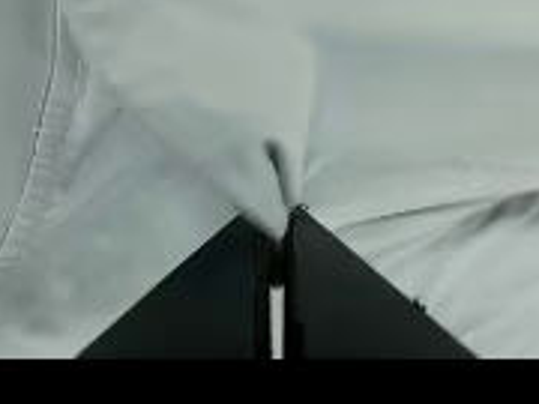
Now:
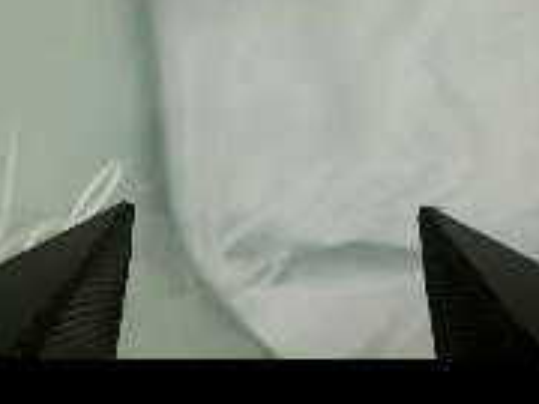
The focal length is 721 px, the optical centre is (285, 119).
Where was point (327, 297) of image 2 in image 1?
out of view
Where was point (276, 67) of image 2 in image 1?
out of view
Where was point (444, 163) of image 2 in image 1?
out of view
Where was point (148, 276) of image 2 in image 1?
out of view
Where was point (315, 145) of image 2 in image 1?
out of view
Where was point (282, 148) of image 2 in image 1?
out of view
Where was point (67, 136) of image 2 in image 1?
out of view
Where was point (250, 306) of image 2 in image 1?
out of view
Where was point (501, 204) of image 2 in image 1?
out of view
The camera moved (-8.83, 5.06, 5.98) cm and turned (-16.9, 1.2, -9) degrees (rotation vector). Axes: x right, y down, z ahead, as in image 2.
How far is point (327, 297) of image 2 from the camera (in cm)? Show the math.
Match in image 1: out of view, so can't triangulate
Depth ≈ 31.8 cm
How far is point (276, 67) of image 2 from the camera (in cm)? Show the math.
Match in image 1: out of view, so can't triangulate
Depth ≈ 22.4 cm
